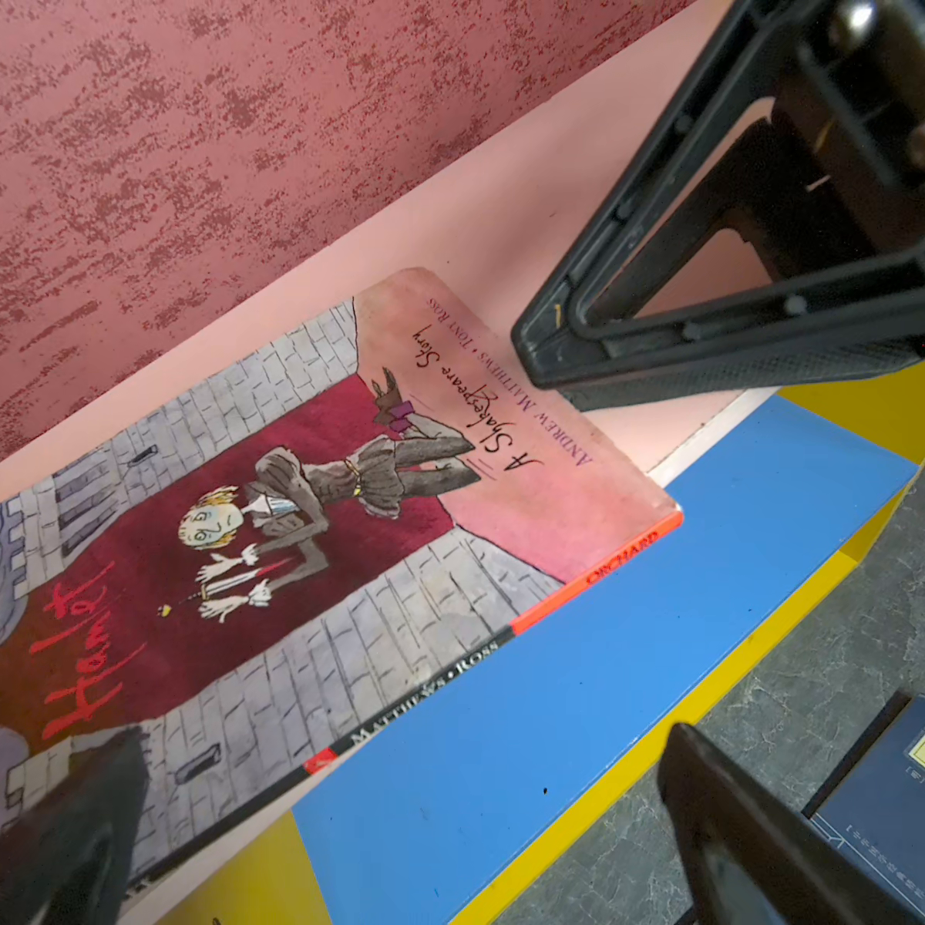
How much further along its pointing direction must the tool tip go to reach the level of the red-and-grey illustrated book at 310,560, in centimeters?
5.9 cm

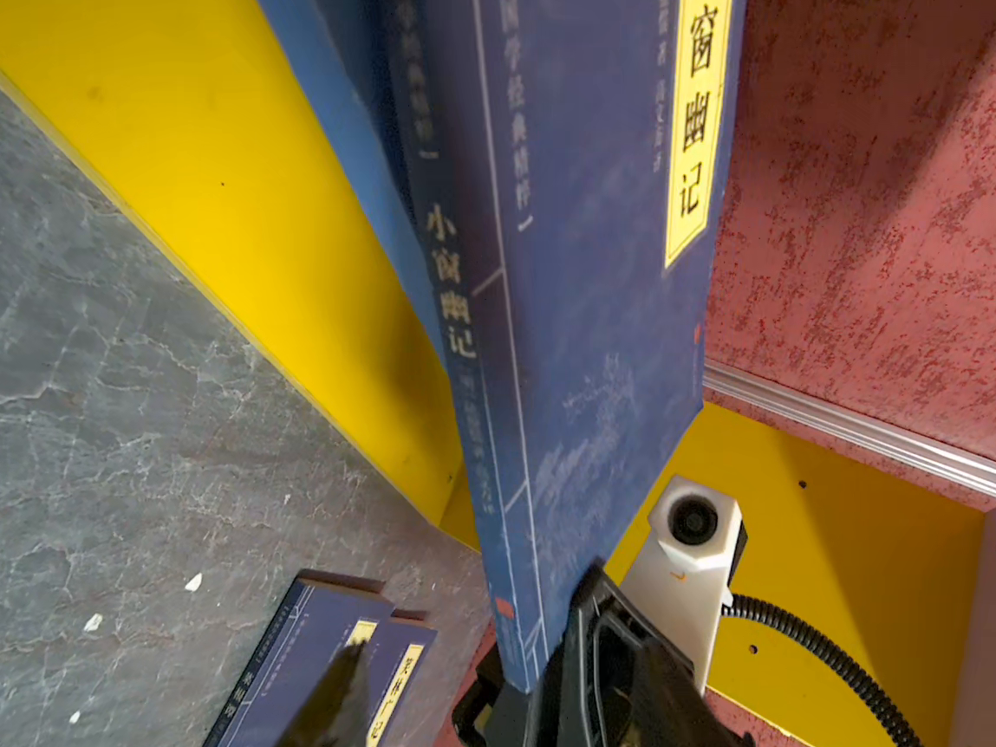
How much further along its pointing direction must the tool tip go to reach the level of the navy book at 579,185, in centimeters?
5.5 cm

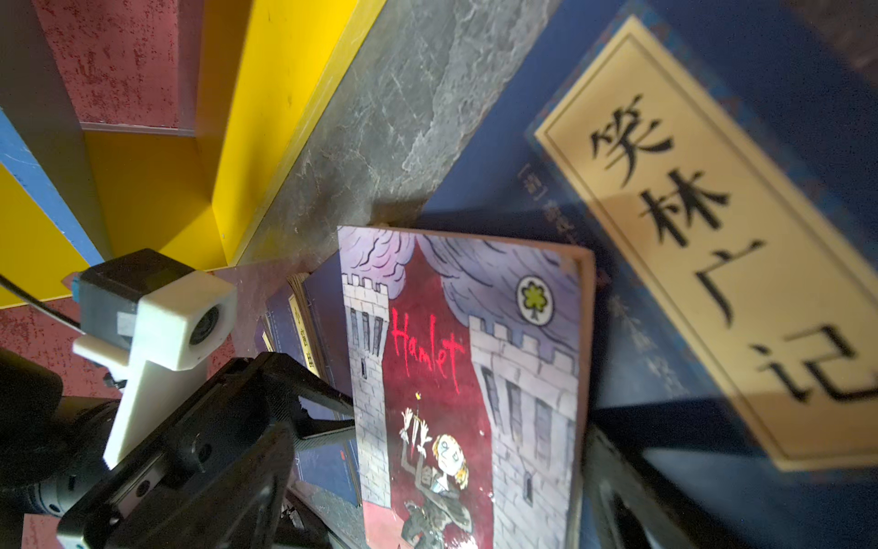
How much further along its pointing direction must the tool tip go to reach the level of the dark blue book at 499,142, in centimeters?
4.1 cm

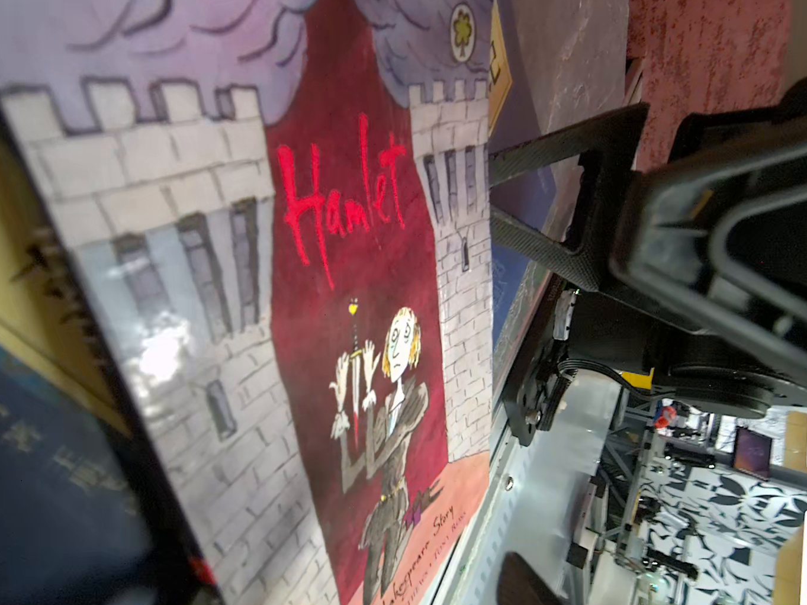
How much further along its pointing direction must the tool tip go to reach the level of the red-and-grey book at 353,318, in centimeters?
3.3 cm

